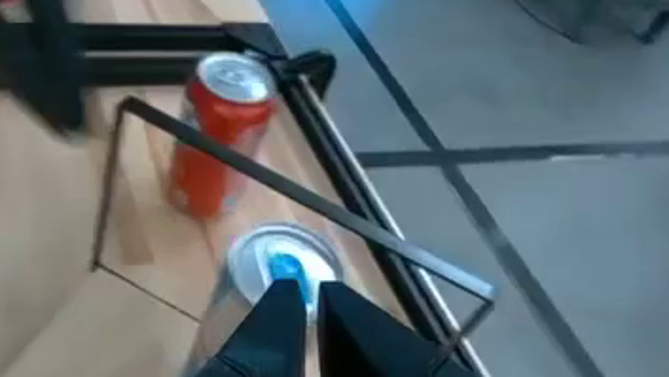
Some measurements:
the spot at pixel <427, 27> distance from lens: 2.83 m.
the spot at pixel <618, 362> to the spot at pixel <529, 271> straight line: 0.33 m.
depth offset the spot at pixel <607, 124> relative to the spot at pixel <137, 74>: 2.14 m.
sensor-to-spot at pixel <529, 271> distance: 1.91 m.
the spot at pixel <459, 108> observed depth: 2.44 m.
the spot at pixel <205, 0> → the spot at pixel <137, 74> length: 0.19 m.
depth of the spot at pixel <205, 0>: 0.72 m.
